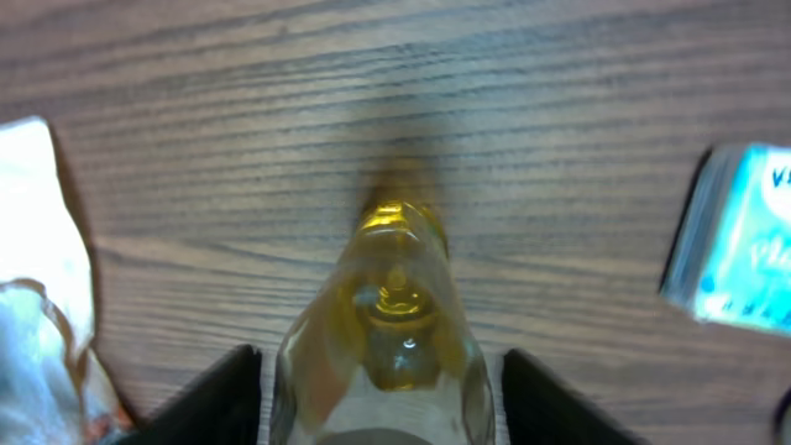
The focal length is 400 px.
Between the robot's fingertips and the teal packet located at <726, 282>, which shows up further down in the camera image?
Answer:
the robot's fingertips
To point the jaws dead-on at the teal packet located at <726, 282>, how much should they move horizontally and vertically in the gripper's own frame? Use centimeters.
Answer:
right 13.9 centimetres and down 2.1 centimetres
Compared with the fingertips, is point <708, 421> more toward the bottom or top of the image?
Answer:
bottom
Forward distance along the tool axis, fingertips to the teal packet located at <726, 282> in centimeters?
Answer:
~6.9 centimetres
